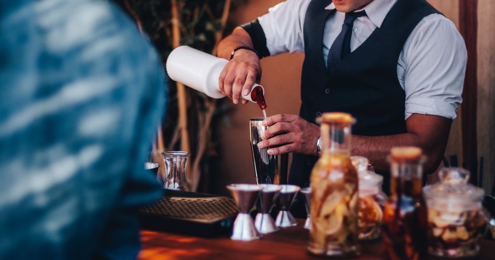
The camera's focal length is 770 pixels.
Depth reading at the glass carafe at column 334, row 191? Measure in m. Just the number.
1.37
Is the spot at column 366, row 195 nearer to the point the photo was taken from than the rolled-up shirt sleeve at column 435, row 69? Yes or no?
Yes
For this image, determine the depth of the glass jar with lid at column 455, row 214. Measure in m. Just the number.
1.38
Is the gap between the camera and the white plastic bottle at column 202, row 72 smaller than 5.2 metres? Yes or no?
Yes
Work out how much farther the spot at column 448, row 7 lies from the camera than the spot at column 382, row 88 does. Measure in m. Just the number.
0.49
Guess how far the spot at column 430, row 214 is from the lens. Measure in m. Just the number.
1.39
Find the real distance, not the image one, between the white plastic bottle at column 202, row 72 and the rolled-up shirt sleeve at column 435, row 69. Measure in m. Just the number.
0.64
